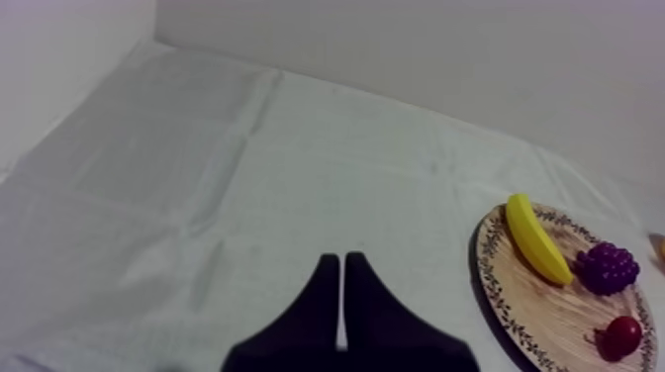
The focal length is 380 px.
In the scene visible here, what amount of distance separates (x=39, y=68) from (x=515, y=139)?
2.647 feet

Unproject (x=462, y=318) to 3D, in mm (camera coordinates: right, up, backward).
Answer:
(129, -128, -348)

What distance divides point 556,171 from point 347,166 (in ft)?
1.494

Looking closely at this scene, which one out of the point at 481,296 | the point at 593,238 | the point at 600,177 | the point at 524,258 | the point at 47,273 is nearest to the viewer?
the point at 47,273

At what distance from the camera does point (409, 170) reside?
520mm

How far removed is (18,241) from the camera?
10.60 inches

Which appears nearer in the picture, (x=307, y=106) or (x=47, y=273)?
(x=47, y=273)

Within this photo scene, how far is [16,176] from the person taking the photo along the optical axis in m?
0.322

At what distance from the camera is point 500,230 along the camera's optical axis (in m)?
0.455

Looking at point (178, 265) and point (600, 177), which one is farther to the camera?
point (600, 177)

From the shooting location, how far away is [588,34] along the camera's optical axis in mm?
572

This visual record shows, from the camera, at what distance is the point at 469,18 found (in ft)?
1.917

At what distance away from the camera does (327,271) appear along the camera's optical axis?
0.108m

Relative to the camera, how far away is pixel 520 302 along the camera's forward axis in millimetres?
375

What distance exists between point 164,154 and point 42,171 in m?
0.153

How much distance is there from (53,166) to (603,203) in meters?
0.911

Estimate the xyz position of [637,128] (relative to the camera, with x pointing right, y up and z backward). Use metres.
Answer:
(0.722, 0.144, -0.683)

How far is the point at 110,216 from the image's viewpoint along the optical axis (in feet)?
1.079

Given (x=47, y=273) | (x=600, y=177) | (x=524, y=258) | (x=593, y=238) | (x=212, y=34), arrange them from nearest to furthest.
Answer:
(x=47, y=273) → (x=524, y=258) → (x=593, y=238) → (x=212, y=34) → (x=600, y=177)

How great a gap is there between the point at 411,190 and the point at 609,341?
1.061 feet

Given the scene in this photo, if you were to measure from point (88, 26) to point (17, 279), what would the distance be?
14.36 inches

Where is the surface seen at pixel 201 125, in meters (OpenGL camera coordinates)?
(-0.170, 0.083, -0.474)

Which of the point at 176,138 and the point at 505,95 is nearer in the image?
the point at 176,138
